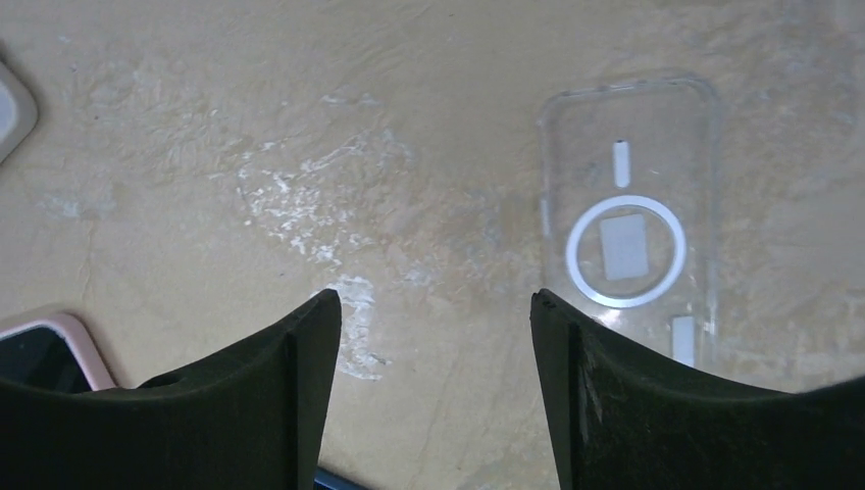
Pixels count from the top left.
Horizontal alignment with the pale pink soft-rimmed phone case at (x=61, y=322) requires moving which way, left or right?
The pale pink soft-rimmed phone case at (x=61, y=322)? left.
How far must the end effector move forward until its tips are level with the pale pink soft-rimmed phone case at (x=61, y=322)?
The pale pink soft-rimmed phone case at (x=61, y=322): 37 mm.
